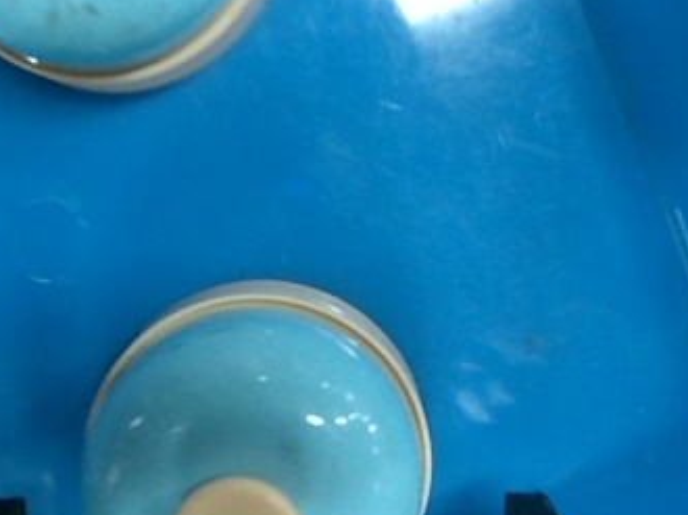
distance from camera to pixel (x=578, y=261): 0.159m
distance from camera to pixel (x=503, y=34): 0.153m
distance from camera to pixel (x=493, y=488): 0.165m
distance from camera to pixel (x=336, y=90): 0.155m
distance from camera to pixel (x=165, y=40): 0.127m
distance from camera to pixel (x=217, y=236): 0.158m
